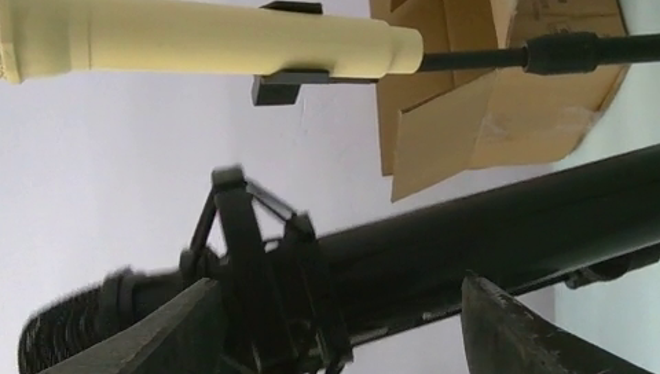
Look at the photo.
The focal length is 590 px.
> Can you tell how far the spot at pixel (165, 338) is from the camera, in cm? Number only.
9.8
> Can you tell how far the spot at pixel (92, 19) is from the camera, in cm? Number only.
26.6
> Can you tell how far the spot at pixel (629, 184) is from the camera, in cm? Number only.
22.8
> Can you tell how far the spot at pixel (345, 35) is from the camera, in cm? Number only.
31.2
